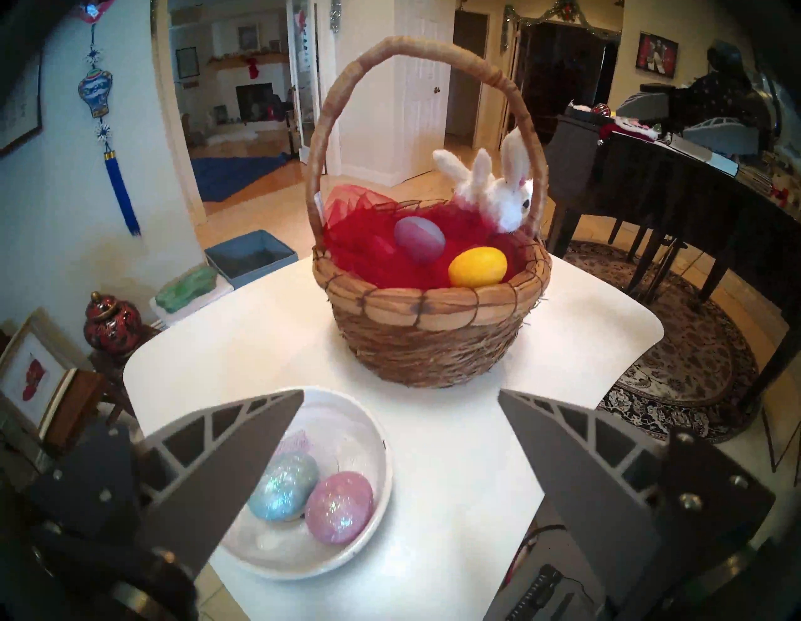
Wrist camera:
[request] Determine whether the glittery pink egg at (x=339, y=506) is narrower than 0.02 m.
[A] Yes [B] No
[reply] B
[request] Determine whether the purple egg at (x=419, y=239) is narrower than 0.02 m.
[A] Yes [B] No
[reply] B
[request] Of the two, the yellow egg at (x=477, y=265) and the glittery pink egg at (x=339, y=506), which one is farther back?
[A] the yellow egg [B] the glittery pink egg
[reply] A
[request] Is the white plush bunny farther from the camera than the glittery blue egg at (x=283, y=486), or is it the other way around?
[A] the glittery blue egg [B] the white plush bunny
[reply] B
